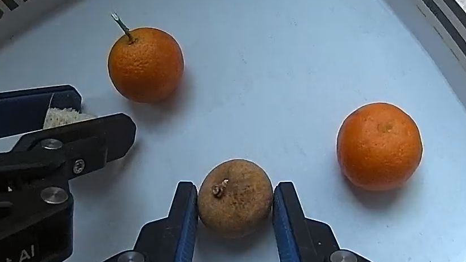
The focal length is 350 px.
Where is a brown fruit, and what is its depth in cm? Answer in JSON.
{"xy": [237, 192], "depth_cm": 11.1}
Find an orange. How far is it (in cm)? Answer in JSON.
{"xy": [378, 142], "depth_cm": 10.8}
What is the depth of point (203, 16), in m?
0.173
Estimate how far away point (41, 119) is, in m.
0.138
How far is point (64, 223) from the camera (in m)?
0.072
